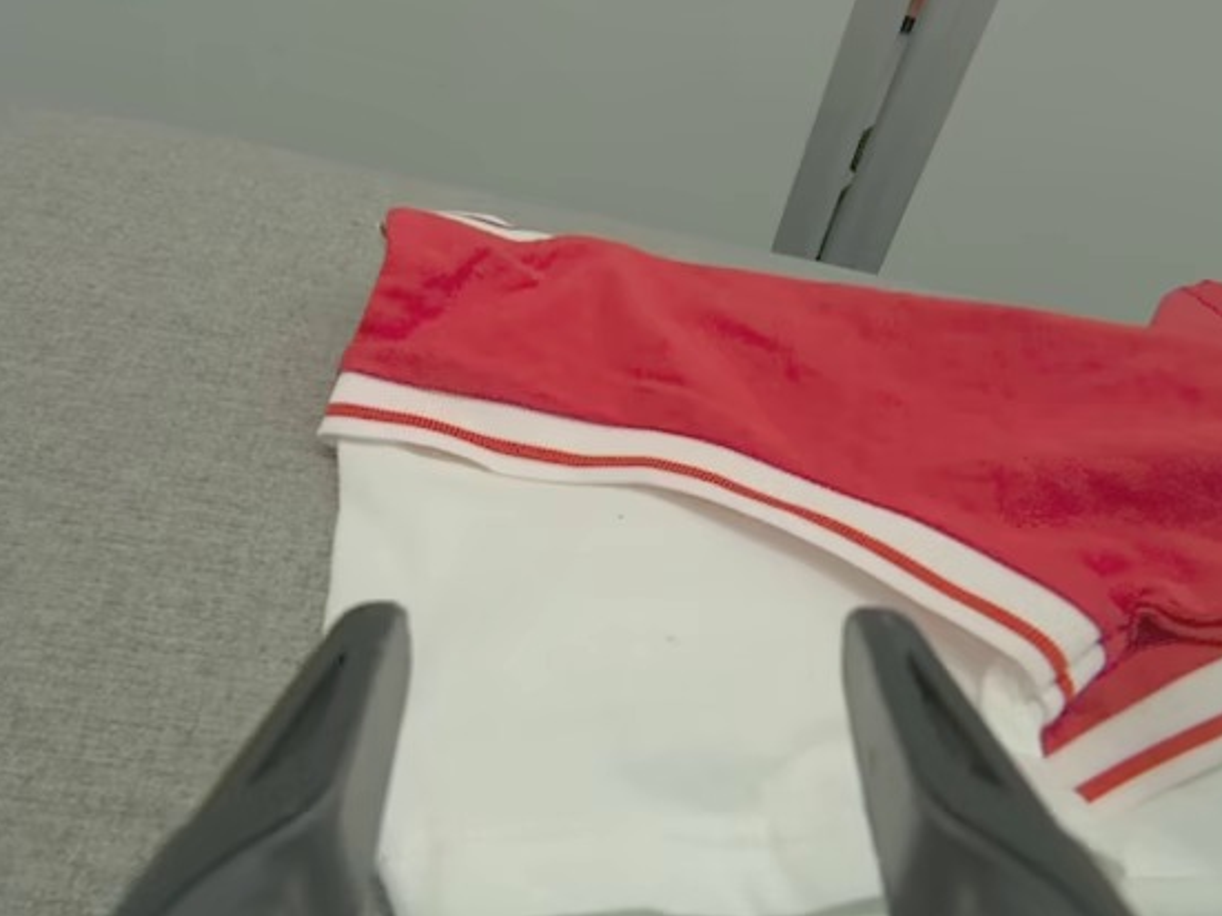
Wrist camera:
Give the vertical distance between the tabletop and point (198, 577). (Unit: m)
0.000 m
